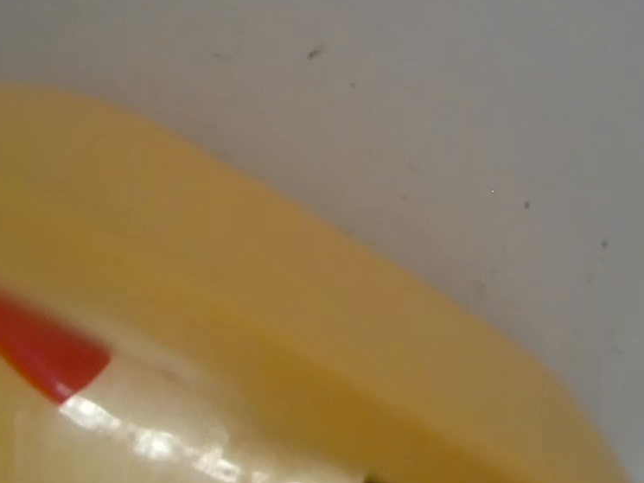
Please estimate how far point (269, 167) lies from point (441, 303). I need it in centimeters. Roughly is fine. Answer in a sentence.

The direct distance between point (269, 167) and point (441, 303) works out to 4 cm.

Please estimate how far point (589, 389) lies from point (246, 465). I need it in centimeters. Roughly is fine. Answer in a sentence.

The direct distance between point (589, 389) and point (246, 465) works out to 6 cm.

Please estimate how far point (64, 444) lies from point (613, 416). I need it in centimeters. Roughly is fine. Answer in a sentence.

The direct distance between point (64, 444) and point (613, 416) works out to 10 cm.

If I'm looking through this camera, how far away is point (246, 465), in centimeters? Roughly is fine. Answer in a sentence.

From the viewpoint of this photo, point (246, 465) is 12 cm away.

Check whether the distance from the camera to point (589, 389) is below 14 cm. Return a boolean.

true

